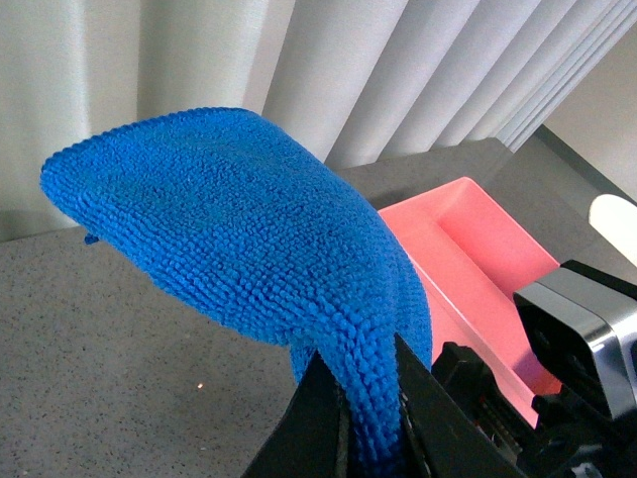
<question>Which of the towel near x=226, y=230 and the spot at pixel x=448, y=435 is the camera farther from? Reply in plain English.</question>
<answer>The towel near x=226, y=230 is further.</answer>
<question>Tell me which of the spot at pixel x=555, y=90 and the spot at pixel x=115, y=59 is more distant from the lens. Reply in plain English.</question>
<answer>It's the spot at pixel x=555, y=90.</answer>
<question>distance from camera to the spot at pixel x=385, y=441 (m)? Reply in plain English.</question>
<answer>Close to 0.066 m.</answer>
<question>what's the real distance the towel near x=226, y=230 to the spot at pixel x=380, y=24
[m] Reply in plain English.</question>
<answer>roughly 0.465 m</answer>
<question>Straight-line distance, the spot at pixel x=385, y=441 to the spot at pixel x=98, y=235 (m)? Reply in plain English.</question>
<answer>0.090 m or so.</answer>
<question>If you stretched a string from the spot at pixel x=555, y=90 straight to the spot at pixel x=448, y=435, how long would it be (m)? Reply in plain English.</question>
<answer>The distance is about 1.085 m.</answer>
